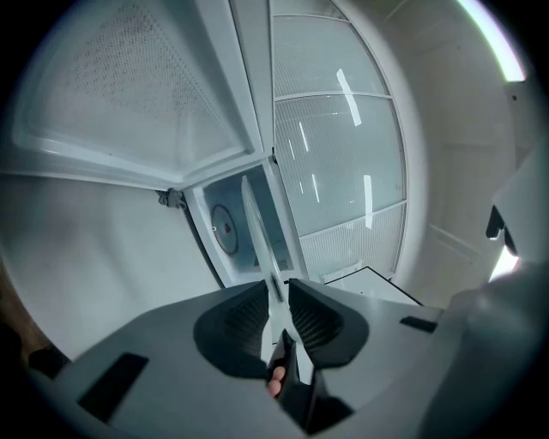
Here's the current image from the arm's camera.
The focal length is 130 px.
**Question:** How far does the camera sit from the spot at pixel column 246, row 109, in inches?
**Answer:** 4

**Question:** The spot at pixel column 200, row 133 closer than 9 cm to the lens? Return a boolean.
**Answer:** False

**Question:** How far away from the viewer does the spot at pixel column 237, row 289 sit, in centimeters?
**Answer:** 9

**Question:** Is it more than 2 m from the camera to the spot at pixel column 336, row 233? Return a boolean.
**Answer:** False

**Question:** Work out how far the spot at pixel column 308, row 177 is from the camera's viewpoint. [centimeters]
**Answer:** 95

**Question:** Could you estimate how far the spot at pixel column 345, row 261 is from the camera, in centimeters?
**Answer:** 123

